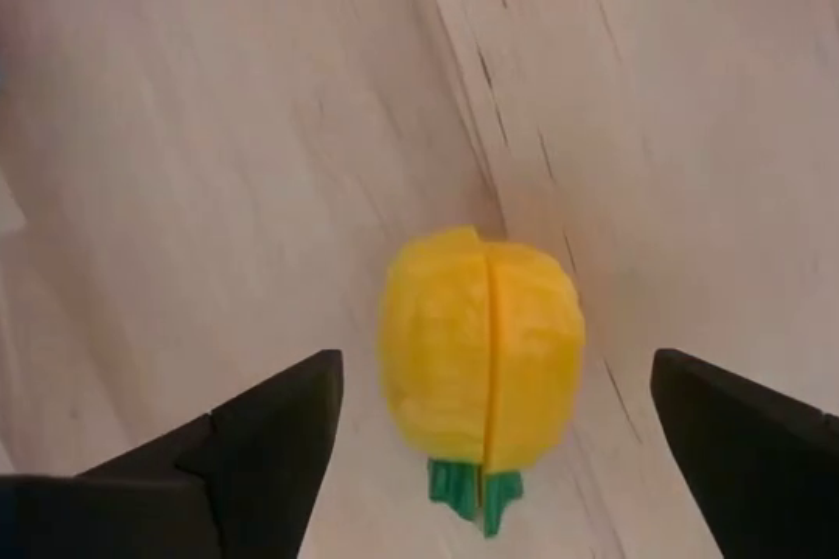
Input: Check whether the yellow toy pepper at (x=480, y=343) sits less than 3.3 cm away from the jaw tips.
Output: yep
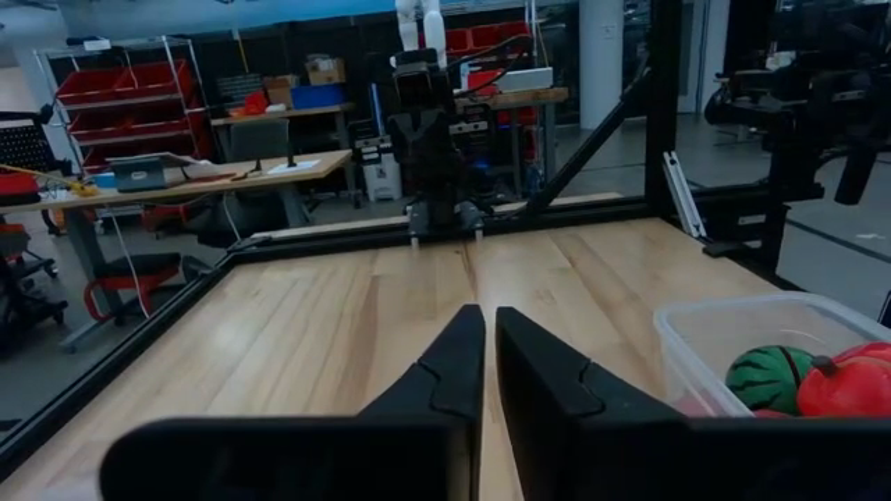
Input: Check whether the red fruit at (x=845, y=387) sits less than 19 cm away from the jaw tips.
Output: nope
